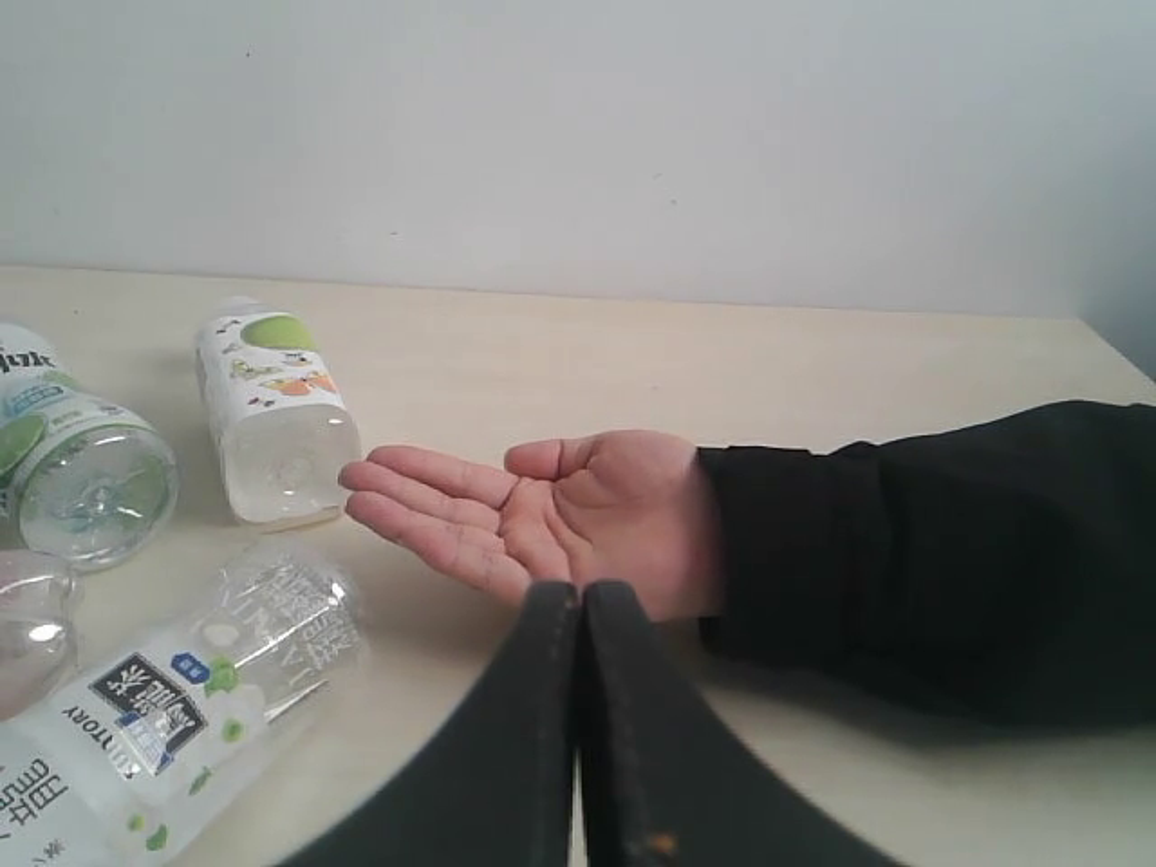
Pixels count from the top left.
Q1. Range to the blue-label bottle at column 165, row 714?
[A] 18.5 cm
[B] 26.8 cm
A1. B

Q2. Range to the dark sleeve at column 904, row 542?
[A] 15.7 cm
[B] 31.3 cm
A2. B

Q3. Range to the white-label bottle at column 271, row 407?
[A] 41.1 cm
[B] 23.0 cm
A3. A

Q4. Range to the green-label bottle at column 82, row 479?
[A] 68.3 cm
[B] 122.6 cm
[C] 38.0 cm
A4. C

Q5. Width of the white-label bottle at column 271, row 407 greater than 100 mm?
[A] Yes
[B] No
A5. B

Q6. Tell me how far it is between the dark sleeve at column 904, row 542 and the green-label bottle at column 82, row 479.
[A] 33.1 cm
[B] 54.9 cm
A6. A

